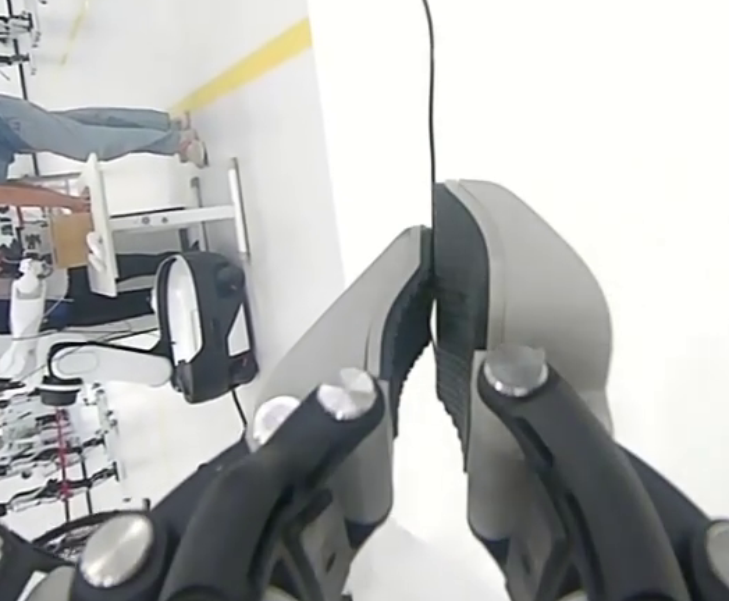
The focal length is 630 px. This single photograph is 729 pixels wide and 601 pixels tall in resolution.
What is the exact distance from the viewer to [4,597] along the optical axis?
26.1cm

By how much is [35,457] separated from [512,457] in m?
5.28

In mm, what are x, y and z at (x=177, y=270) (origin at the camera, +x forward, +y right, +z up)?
(3020, -853, 170)

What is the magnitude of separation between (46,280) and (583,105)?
2924mm

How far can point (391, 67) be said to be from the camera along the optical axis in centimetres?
44.1

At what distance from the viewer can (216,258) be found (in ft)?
9.76

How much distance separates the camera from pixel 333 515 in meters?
0.08

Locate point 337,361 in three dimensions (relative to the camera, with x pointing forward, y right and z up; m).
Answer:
(0.096, -0.003, -0.008)

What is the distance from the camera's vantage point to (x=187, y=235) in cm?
340.6

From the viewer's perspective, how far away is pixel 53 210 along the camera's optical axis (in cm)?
282.8

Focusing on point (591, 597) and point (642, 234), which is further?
point (642, 234)

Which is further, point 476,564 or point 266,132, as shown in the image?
point 266,132

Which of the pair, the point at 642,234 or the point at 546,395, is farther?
the point at 642,234

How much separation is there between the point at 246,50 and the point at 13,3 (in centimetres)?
391.3

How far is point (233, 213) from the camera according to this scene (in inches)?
111.41

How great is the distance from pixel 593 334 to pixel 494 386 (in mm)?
22

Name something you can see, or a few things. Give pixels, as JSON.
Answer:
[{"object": "thin black plastic zip tie", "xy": [431, 79]}]

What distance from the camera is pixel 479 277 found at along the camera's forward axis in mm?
104
